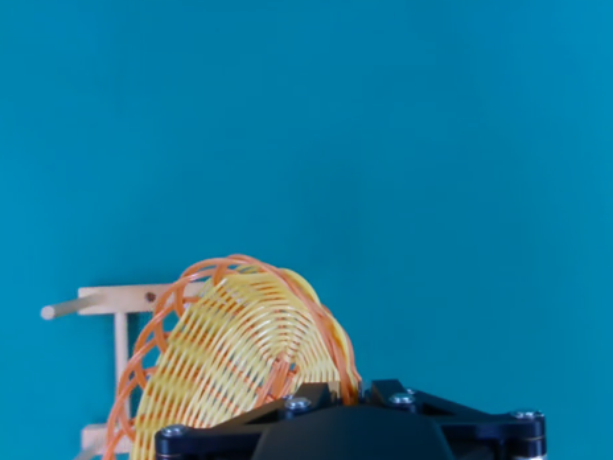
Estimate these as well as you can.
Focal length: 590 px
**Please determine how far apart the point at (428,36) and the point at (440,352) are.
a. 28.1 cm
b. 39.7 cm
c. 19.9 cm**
a

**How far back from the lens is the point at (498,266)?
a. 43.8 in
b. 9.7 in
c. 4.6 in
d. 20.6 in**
d

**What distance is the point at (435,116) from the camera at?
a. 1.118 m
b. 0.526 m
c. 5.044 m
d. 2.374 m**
b

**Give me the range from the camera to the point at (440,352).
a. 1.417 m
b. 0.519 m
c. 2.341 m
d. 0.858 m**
b

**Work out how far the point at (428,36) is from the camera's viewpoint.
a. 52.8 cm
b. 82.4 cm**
a

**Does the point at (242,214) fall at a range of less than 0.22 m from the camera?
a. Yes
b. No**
b

